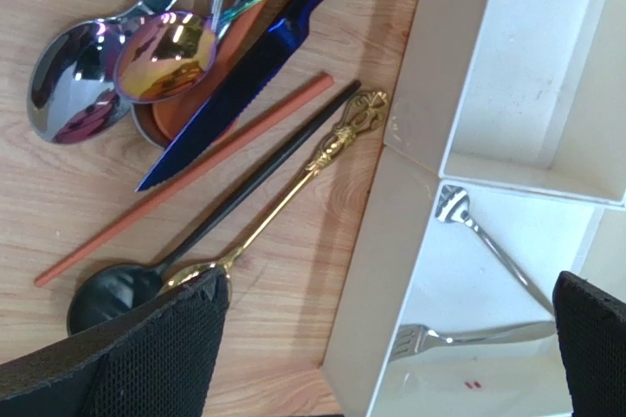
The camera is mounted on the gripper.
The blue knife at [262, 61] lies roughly 172 mm from the fingertips.
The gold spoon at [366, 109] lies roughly 206 mm from the fingertips.
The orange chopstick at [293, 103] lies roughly 188 mm from the fingertips.
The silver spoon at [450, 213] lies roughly 247 mm from the fingertips.
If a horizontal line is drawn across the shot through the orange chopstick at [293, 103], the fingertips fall below it.
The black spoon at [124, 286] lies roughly 200 mm from the fingertips.
